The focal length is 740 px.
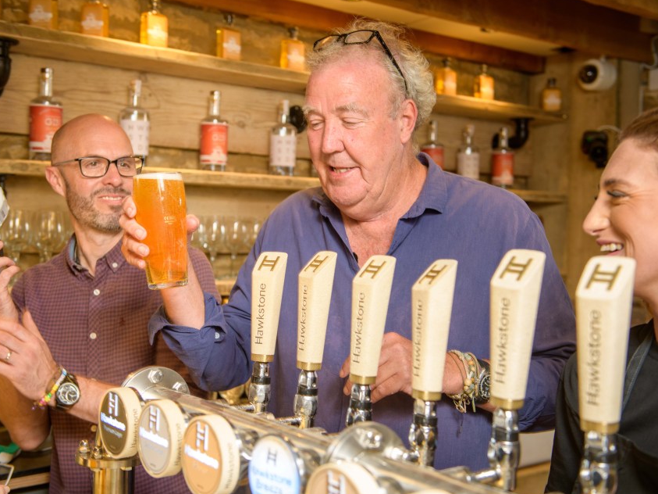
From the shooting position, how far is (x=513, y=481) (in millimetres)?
677

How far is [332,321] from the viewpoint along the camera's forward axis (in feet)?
4.86

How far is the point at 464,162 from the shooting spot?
3643mm

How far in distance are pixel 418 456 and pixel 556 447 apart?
0.52 metres

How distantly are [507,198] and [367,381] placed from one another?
0.87 meters

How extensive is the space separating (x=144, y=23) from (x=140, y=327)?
1260mm

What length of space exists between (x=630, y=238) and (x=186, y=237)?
0.62 metres

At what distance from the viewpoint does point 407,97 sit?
158 cm

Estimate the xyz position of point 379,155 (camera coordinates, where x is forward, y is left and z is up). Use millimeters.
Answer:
(1484, -102, 184)

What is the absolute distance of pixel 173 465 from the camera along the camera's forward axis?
0.78 metres

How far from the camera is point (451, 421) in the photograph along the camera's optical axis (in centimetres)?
137

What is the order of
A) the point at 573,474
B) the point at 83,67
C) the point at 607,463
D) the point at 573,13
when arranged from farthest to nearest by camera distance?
the point at 573,13 > the point at 83,67 > the point at 573,474 > the point at 607,463

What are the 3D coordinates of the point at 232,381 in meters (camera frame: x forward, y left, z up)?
(1.45, 0.19, -0.27)

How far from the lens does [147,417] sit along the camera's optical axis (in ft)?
2.67

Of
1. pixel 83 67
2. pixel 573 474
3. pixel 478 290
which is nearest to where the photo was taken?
pixel 573 474

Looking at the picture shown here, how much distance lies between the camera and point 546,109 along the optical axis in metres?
3.97

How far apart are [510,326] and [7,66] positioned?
2156 millimetres

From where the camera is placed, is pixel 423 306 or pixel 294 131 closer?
pixel 423 306

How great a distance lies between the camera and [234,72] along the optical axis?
2727mm

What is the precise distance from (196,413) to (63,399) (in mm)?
763

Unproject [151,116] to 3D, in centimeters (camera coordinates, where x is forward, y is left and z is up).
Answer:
(282, 68, 50)

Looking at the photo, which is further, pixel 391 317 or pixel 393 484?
pixel 391 317
